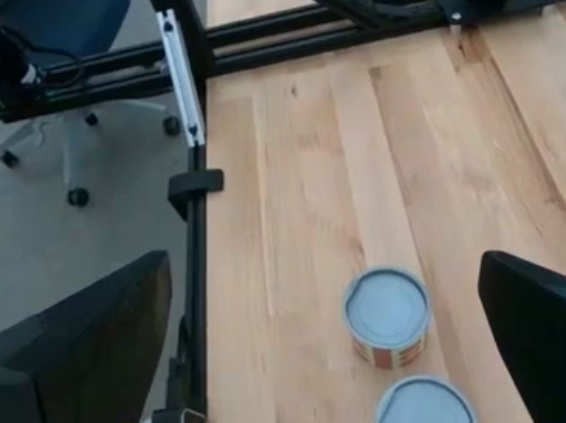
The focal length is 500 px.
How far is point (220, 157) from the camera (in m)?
0.557
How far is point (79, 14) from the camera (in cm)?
152.9
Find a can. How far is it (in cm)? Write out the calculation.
Location: (385, 302)
Opposite edges: (386, 267), (386, 367)
Span in the image = 367 - 267 = 100 px
True span ~ 7.6 cm
Distance = focal length * true span / span in the image = 500 * 7.6 / 100 = 38.0 cm
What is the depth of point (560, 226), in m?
0.436
